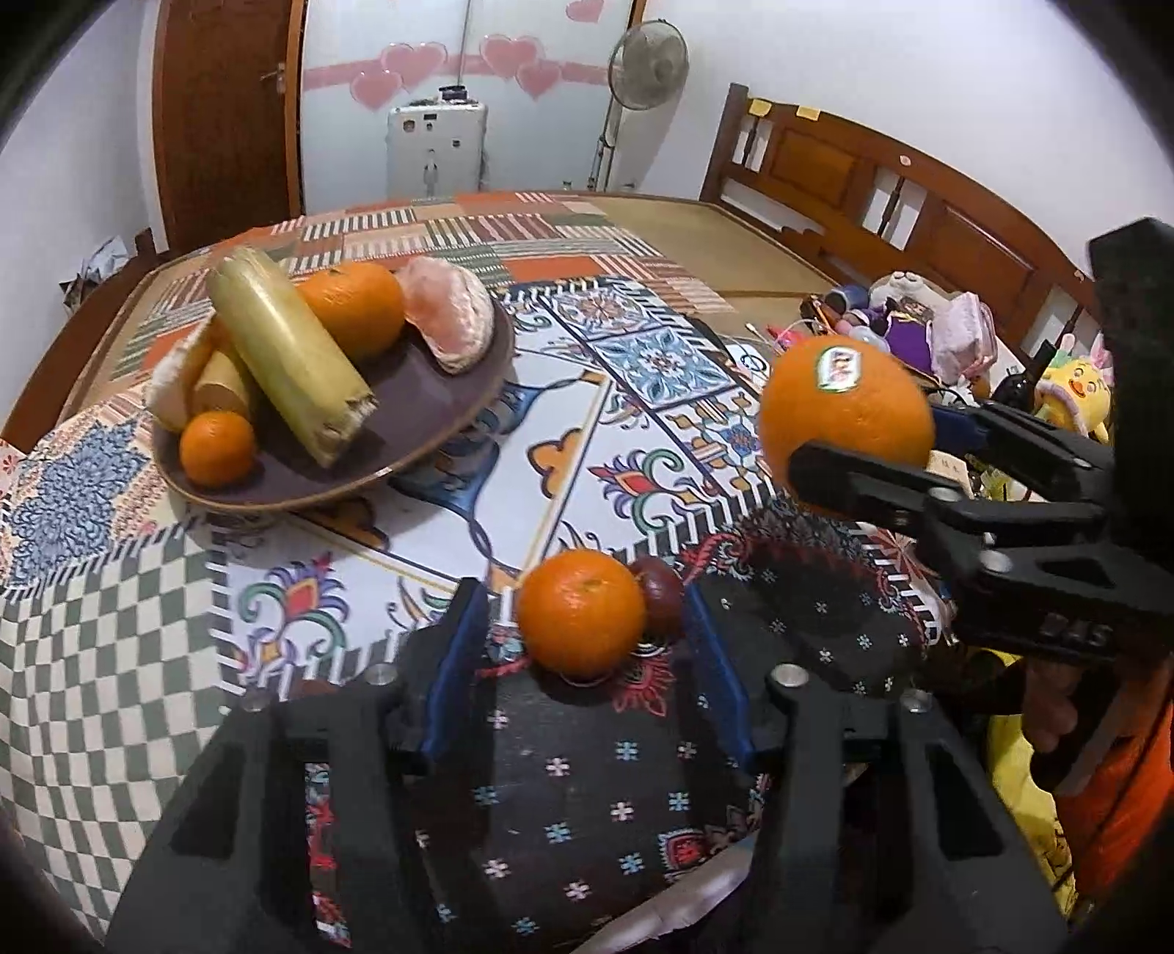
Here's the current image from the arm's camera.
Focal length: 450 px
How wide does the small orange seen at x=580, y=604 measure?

3.4 centimeters.

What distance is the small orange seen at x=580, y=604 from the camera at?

11.3 centimeters.

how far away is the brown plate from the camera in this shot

18.8 centimeters.

